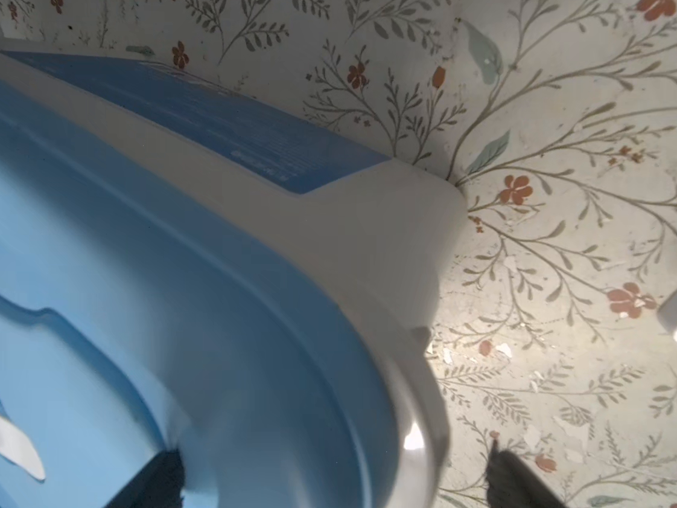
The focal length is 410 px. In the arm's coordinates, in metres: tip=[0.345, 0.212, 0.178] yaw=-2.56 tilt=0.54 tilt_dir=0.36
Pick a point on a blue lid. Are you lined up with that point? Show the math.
Blue lid: pixel (113, 351)
Going straight down, the gripper lands at: (481, 241)
Error right in the image ≈ -0.044 m
Error up in the image ≈ 0.028 m, after correcting for the viewing angle (in raw pixels, the point is below the landing spot)
Image right, in the arm's axes = (cos(yaw), sin(yaw)) = (cos(-2.56), sin(-2.56)) = (-0.836, -0.549)
Image up, in the arm's axes = (-sin(yaw), cos(yaw)) = (0.549, -0.836)
Move = error right * image right + error up * image up = -0.044 * (-0.836, -0.549) + 0.028 * (0.549, -0.836) = (0.052, 0.001) m
Target = tip + move = (0.345, 0.212) + (0.052, 0.001) = (0.397, 0.213) m
Distance to move = sqrt(0.052^2 + 0.001^2) = 0.052 m
Lined up (within 0.02 m)? 0.052 >= 0.02, so no
